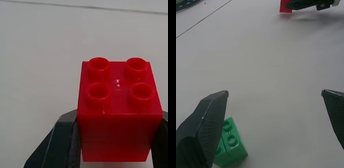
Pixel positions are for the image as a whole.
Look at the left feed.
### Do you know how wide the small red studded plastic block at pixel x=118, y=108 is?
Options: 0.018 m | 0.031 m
0.031 m

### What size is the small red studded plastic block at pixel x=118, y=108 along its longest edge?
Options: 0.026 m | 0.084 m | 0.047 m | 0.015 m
0.047 m

